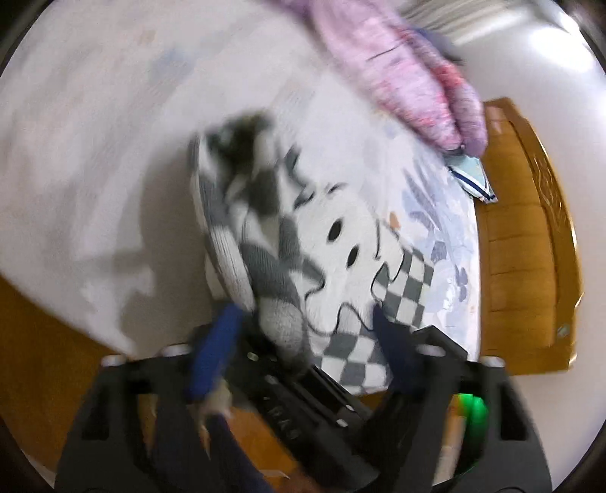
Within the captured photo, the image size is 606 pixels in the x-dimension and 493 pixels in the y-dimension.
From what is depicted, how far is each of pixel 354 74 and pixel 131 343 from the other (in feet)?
2.50

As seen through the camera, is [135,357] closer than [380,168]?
Yes

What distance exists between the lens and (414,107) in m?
0.58

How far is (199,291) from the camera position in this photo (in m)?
0.25

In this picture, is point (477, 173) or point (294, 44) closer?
point (294, 44)

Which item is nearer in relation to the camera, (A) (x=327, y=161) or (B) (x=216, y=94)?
(B) (x=216, y=94)

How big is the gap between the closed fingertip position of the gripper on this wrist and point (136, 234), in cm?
21.6

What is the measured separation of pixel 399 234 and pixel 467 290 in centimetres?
53.0

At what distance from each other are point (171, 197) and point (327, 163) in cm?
27.8

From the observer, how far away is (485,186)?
910 millimetres

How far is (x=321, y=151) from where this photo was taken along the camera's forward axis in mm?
408

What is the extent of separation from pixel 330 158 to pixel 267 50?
12.09 inches

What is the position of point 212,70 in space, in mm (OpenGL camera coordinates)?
(-158, 303, -301)

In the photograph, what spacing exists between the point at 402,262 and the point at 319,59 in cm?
56.1

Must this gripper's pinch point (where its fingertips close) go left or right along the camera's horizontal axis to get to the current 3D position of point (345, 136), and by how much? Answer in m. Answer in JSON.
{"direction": "right", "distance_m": 0.095}

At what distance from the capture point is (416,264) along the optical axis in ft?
1.38

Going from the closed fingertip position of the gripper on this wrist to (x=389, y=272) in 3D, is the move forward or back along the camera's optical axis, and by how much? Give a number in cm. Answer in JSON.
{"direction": "forward", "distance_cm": 24.4}

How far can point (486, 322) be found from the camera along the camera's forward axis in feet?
2.46

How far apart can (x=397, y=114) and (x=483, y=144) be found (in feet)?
1.53

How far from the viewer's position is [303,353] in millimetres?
125

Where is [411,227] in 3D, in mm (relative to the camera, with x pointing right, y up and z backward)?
(281, 40, -550)

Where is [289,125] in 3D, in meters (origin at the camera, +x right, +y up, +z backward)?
(-0.023, 0.207, -0.373)

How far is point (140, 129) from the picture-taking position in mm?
232

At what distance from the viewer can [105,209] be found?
0.20 meters

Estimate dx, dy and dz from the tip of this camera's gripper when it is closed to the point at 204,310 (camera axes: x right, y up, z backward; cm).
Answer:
(-11.7, -4.6, -12.1)

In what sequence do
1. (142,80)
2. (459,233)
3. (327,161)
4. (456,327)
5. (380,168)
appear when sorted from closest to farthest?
(142,80), (327,161), (380,168), (456,327), (459,233)

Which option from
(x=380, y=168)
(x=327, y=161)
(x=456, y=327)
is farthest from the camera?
(x=456, y=327)
